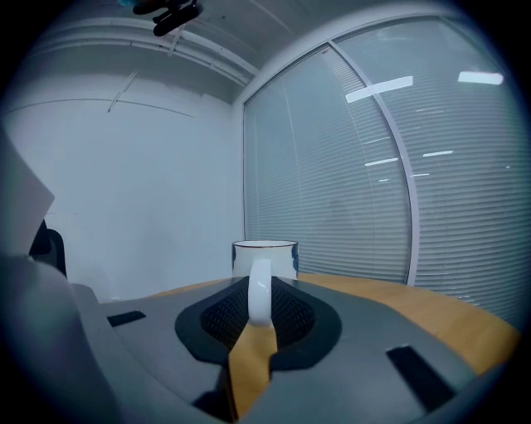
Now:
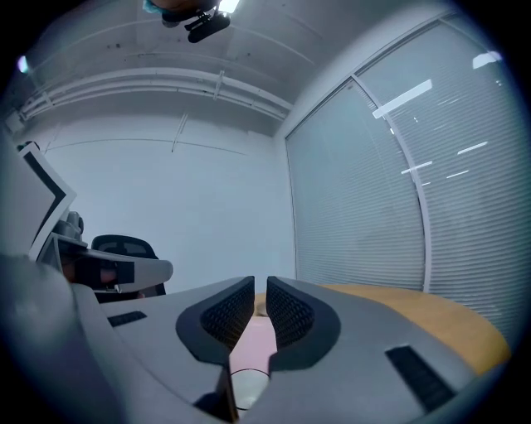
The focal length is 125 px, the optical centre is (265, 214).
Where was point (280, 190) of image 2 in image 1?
[231, 162]
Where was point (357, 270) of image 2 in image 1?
[315, 257]
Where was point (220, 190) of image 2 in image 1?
[155, 157]
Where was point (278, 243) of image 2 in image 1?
[225, 223]
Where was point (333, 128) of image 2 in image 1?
[297, 91]
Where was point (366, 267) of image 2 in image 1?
[326, 254]
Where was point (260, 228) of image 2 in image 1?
[202, 206]
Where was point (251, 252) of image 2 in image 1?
[191, 234]
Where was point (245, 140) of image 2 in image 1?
[196, 102]
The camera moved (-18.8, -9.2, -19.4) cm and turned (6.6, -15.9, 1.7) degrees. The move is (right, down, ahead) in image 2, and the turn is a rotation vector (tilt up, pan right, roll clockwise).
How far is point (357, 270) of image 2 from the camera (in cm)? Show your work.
In image 1: (315, 257)
Lens distortion: too large to triangulate
Depth ≈ 72.3 cm
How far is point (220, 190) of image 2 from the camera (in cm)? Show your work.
In image 1: (155, 157)
Lens distortion: too large to triangulate
Depth ≈ 120.9 cm
